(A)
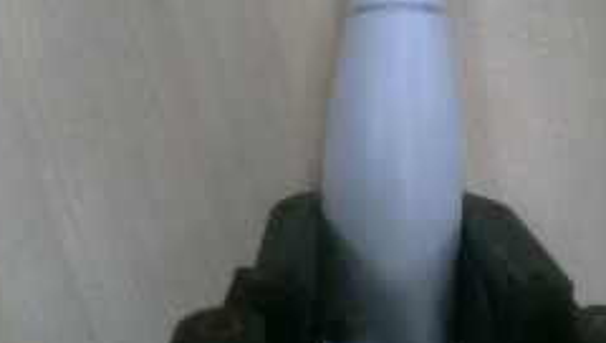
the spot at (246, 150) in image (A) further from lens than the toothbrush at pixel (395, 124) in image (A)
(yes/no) Yes
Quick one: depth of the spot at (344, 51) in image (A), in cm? 8.5 cm
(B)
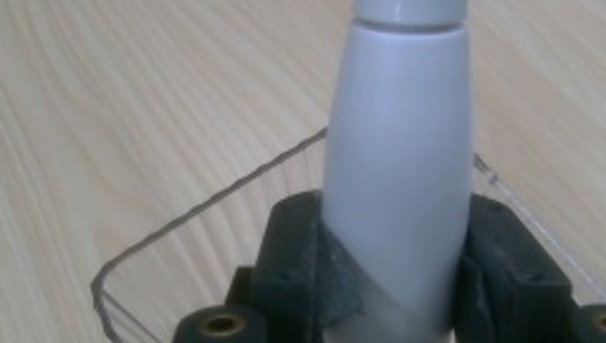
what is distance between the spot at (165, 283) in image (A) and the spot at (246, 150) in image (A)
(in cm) 3.4 cm
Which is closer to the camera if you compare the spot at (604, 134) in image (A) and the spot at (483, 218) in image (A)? The spot at (483, 218) in image (A)
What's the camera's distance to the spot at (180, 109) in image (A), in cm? 11.2 cm
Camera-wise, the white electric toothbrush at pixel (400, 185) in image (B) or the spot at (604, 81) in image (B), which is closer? The white electric toothbrush at pixel (400, 185) in image (B)
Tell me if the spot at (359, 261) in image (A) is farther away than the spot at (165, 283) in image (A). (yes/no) No
